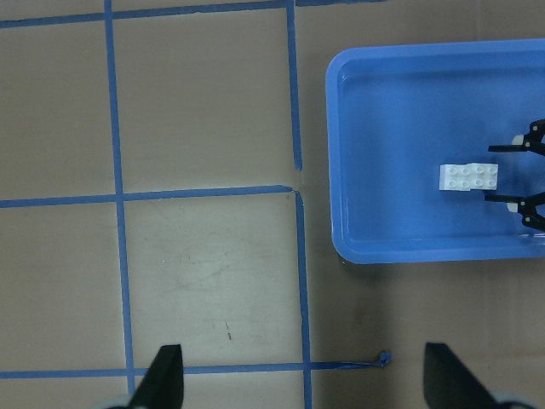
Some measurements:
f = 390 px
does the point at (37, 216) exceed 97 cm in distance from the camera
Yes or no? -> No.
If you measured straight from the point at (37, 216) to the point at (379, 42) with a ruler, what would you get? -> Roughly 51.5 cm.
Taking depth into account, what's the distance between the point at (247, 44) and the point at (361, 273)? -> That's roughly 33.9 cm.
